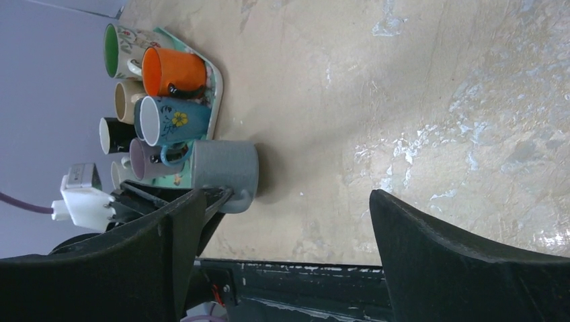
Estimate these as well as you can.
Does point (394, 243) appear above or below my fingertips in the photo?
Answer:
Below.
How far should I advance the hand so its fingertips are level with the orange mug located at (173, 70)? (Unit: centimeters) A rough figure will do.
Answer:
34 centimetres.
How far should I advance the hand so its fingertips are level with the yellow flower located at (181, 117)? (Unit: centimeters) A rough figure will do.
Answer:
28 centimetres.
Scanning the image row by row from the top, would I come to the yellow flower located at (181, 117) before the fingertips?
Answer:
Yes.
